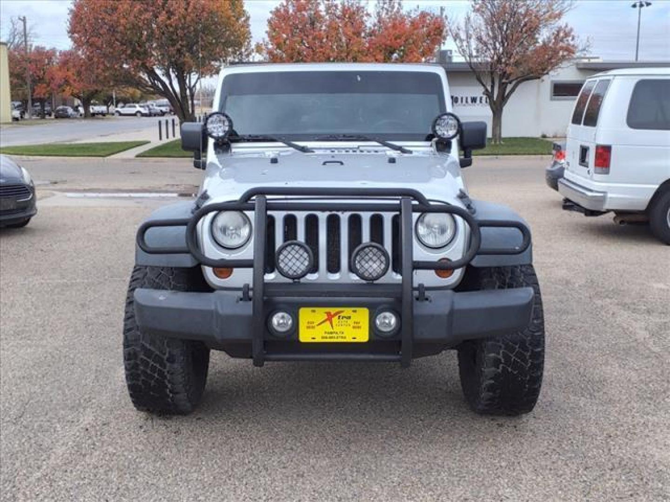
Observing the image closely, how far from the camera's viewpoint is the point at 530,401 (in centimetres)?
392

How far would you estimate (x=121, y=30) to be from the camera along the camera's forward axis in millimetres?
21969

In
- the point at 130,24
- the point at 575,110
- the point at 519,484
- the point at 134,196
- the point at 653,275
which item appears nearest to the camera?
the point at 519,484

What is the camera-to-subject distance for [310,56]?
24.1 m

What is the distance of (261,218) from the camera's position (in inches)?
131

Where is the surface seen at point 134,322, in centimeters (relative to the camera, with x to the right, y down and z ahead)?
(-101, 36, 381)

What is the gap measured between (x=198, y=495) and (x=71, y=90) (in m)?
74.2

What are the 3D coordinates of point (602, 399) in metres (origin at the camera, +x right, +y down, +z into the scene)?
(1.54, 0.85, 4.36)

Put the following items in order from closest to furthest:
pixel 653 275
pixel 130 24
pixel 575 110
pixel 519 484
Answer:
pixel 519 484, pixel 653 275, pixel 575 110, pixel 130 24

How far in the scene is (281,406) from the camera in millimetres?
4289

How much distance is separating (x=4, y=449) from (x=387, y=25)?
75.6 ft

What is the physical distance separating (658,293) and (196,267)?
4.60 metres

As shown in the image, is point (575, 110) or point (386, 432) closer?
point (386, 432)

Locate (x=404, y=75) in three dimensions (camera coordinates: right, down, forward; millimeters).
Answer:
(472, -1200, 5176)

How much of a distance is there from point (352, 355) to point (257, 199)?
2.72 feet

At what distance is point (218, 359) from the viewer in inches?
201

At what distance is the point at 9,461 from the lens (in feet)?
11.8

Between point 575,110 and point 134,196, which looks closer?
point 575,110

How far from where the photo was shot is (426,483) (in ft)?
11.1

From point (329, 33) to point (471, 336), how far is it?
2209cm

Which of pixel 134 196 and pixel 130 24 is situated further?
pixel 130 24

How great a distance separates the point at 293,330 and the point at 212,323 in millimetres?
367

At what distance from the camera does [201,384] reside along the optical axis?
426 cm
